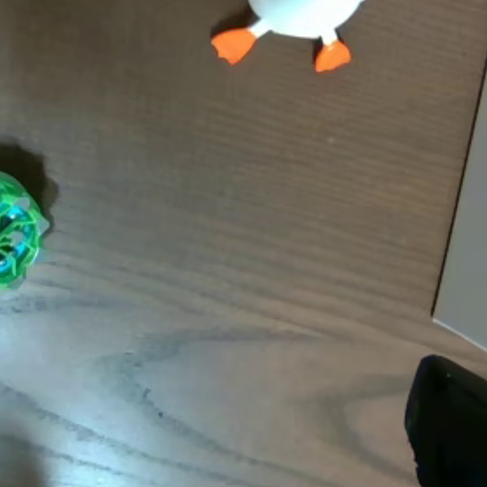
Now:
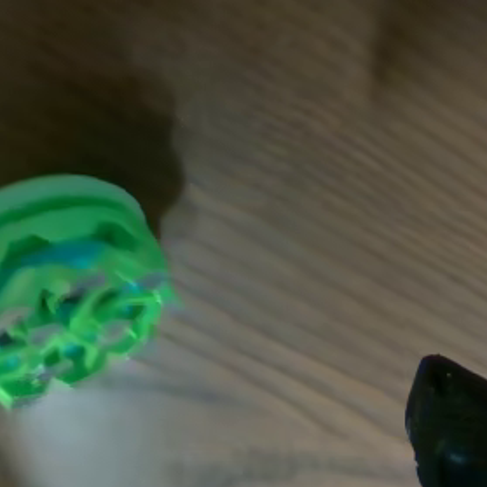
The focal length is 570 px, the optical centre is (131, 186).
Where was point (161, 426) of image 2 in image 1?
[84, 330]
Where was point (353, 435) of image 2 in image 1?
[206, 310]
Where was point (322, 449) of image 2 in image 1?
[190, 325]
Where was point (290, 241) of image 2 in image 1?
[115, 193]
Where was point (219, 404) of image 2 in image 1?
[113, 306]
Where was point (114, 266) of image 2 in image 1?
[1, 198]
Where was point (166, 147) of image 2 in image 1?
[32, 157]
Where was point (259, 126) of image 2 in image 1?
[75, 135]
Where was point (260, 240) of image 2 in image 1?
[99, 195]
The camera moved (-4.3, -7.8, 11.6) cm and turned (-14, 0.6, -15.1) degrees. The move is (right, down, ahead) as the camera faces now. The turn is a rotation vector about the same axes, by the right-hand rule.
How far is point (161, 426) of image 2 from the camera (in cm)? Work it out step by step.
Match in image 1: (84, 330)
Lens distortion: small
Corrected for the turn = (84, 330) rotated by (14, -0.6, 15.1) degrees = (62, 172)
Shift in y = 172 − 426 = -254 px
Pixels from centre = 172 − 186 = -14 px
Depth = (focal length × move down − pixels from centre × move ahead) / shift = (570 × (-7.8) − (-14) × 11.6) / (-254) = (-4446 − (-162.4)) / (-254) = -4283.6 / (-254) = 16.9 cm
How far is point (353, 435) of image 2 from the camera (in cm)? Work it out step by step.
Match in image 1: (206, 310)
Lens distortion: small
Corrected for the turn = (206, 310) rotated by (14, -0.6, 15.1) degrees = (182, 184)
Shift in y = 184 − 435 = -251 px
Pixels from centre = 184 − 186 = -2 px
Depth = (focal length × move down − pixels from centre × move ahead) / shift = (570 × (-7.8) − (-2) × 11.6) / (-251) = (-4446 − (-23.2)) / (-251) = -4422.8 / (-251) = 17.6 cm
